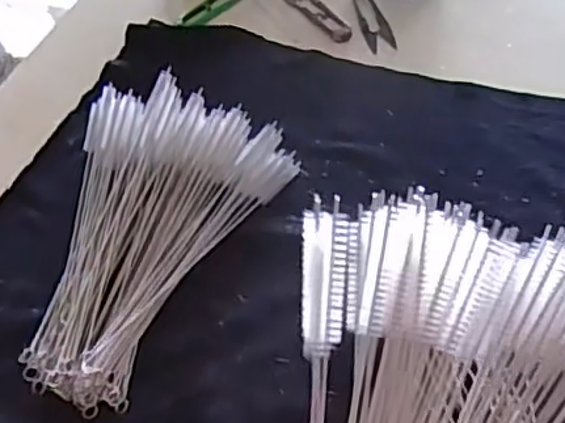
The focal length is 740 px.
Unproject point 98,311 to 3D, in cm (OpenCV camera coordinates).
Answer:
(-12.8, 7.0, 52.9)

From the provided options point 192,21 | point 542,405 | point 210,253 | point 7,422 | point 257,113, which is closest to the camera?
point 542,405

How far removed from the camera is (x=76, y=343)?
514 mm

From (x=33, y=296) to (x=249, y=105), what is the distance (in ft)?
0.78

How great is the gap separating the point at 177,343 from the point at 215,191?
124 millimetres

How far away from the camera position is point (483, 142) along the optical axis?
61.2 cm

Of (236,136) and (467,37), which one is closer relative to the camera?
(236,136)

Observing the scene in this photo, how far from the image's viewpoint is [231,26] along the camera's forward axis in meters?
0.74

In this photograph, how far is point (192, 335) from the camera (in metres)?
0.53

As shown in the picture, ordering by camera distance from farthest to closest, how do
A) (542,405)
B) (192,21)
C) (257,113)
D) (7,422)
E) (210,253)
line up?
(192,21) > (257,113) > (210,253) > (7,422) > (542,405)

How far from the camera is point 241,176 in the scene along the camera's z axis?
591 mm

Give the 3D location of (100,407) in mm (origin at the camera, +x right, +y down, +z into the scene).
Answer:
(-120, 130, 500)

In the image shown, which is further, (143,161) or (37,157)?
(37,157)

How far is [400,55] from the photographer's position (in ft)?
2.29

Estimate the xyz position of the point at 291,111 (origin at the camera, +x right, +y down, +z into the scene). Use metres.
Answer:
(0.008, -0.088, 0.653)

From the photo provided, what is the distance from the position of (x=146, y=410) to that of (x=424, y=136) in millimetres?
316

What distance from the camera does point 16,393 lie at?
0.51 meters

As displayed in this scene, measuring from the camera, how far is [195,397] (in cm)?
50.3

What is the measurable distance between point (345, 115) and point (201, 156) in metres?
0.14

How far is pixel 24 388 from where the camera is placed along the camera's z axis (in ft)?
1.69

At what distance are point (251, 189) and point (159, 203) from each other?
0.07 metres

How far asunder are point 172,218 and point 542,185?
0.957 feet

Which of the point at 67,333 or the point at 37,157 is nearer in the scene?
the point at 67,333
